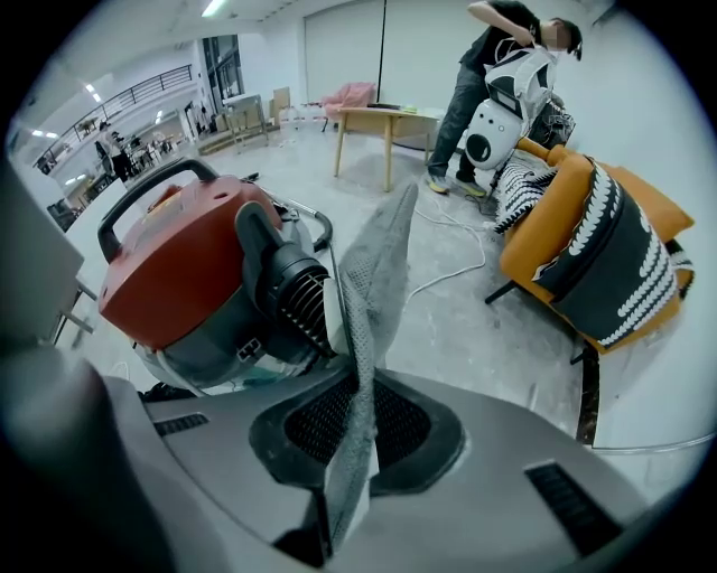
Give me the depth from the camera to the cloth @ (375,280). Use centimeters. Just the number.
11.1
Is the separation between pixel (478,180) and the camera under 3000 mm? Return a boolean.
True
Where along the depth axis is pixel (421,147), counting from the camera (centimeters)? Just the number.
170.2
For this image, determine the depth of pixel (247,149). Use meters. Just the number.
1.886
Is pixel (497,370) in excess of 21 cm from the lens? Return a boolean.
True
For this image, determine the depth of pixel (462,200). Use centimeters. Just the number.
99.3
